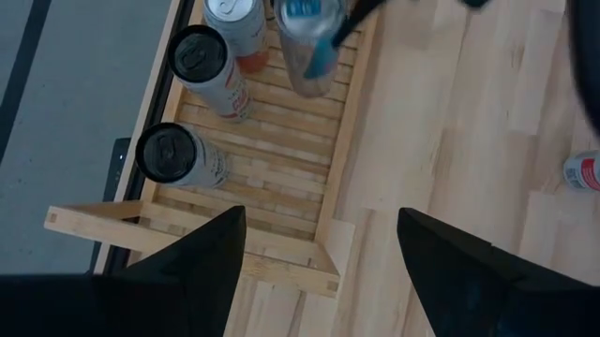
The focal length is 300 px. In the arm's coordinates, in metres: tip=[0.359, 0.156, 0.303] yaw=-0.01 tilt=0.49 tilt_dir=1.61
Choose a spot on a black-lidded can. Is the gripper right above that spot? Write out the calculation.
Black-lidded can: at (171, 153)
Where the gripper would land: (316, 217)
Gap right in the image ~ -0.130 m
Gap up in the image ~ 0.057 m
Image right, in the arm's axes = (cos(yaw), sin(yaw)) = (cos(-0.01), sin(-0.01)) = (1.000, -0.010)
Image up, in the arm's axes = (-sin(yaw), cos(yaw)) = (0.010, 1.000)
Move = gap right * image right + gap up * image up = -0.130 * (1.000, -0.010) + 0.057 * (0.010, 1.000) = (-0.129, 0.058) m
Target = tip + move = (0.359, 0.156) + (-0.129, 0.058) = (0.230, 0.214) m
Length of the move = sqrt((-0.129)**2 + 0.058**2) = 0.141 m
Lined up (within 0.02 m)? 0.141 >= 0.02, so no
